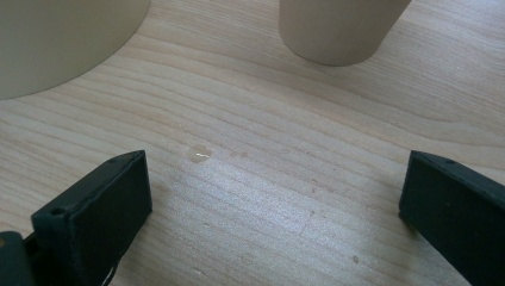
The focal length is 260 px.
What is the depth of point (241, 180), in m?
0.103
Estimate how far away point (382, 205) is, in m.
0.099
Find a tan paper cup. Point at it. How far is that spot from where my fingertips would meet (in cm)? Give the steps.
Where the fingertips would meet: at (272, 162), depth ≈ 11.2 cm
Tan paper cup: at (334, 30), depth ≈ 10.8 cm
Forward = object depth − fingertip depth = 10.8 − 11.2 = -0.4 cm
Right of the fingertips ≈ 2.6 cm
Down from the fingertips ≈ -5.6 cm
Straight-line distance = √(forward² + right² + down²) = √((-0.4)² + 2.6² + (-5.6)²) = 6.2 cm
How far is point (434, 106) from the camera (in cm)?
11.8
